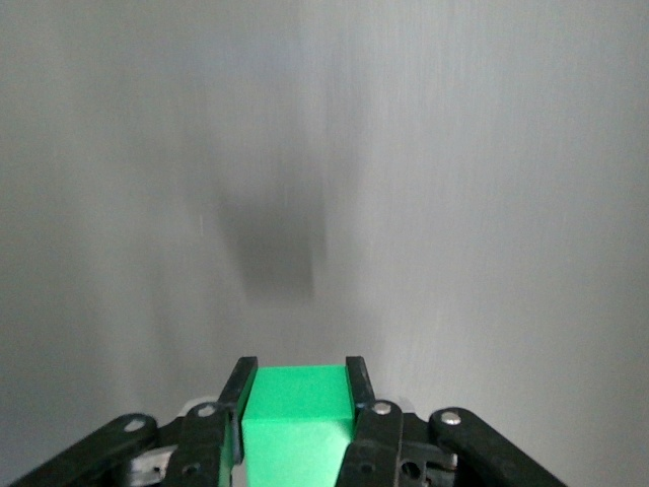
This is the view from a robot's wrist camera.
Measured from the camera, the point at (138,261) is 8.2 inches away.
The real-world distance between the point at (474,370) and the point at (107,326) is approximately 8.1 inches.
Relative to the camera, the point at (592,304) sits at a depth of 8.3 inches.
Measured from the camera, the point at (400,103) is 7.4 inches away.
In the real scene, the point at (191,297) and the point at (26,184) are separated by 4.0 inches, point to point.
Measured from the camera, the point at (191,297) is 8.4 inches away.
